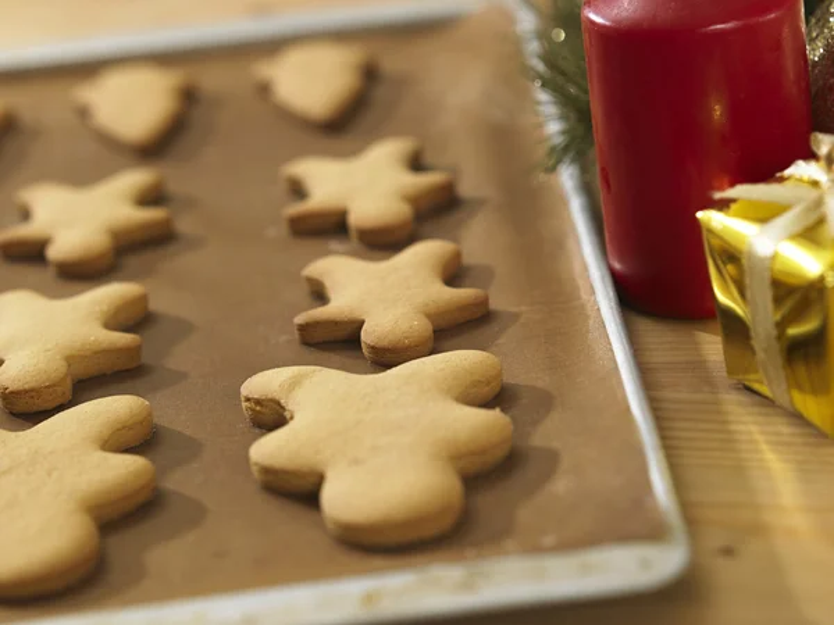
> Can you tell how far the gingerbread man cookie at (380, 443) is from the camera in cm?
50 centimetres
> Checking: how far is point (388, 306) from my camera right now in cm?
59 centimetres
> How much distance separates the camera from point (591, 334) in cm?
56 centimetres
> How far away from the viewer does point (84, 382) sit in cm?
59 centimetres
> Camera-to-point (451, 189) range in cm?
68 centimetres
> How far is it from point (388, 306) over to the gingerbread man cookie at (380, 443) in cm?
9 centimetres
